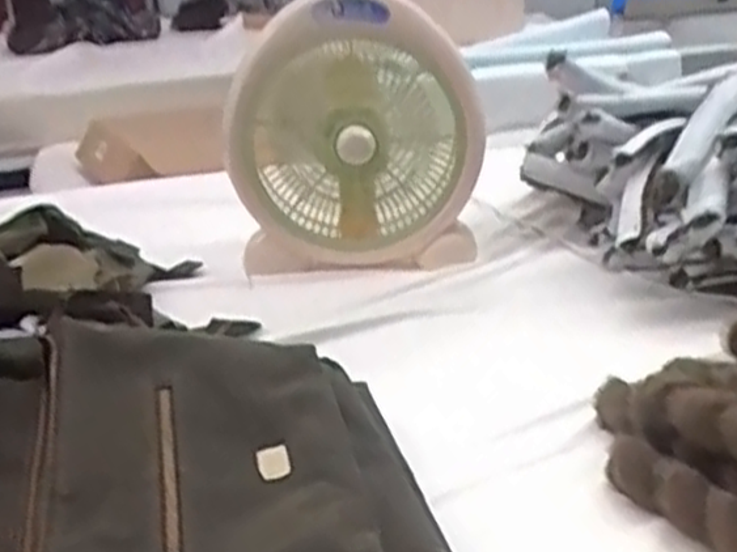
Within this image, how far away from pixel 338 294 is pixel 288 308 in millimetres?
65

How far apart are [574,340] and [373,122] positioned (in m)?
0.324

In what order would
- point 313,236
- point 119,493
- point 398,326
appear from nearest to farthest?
point 119,493, point 398,326, point 313,236

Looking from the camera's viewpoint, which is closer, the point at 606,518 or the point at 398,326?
the point at 606,518

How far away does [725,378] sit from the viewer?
67.7 cm

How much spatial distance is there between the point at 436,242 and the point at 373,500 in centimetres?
52.7

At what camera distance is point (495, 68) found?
1439mm

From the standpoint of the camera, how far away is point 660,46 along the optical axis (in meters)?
1.562

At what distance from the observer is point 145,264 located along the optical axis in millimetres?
1070

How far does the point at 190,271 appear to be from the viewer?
1086 millimetres

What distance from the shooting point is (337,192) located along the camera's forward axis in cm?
109.9

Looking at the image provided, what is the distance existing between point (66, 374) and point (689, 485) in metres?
0.419

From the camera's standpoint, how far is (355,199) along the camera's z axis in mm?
1101

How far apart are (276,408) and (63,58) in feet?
6.528

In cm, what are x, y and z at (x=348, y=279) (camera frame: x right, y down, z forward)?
(-2.1, 0.4, 104.7)

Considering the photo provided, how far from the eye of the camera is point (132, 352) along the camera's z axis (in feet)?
2.174

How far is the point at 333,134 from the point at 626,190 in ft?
1.012

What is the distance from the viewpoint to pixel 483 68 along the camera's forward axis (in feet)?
4.675

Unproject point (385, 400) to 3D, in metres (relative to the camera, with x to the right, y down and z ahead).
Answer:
(0.013, 0.099, 0.762)

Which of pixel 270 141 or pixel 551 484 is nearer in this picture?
pixel 551 484

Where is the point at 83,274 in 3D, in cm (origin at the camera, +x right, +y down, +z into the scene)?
(-25.8, -0.2, 88.3)

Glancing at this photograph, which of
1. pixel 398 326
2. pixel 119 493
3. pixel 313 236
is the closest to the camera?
pixel 119 493

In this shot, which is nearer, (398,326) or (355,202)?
(398,326)
